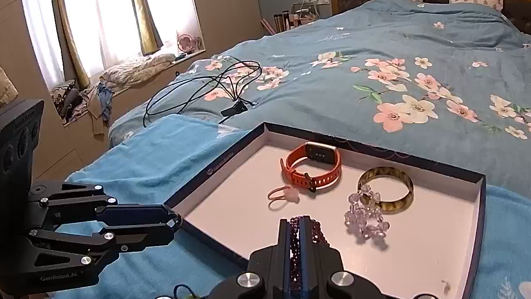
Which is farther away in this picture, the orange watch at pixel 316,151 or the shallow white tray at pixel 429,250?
orange watch
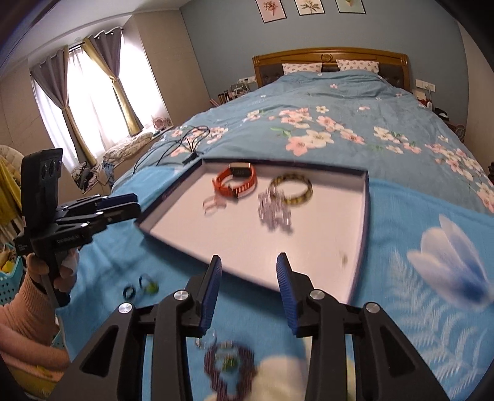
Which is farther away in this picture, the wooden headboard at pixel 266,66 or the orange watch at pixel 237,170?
wooden headboard
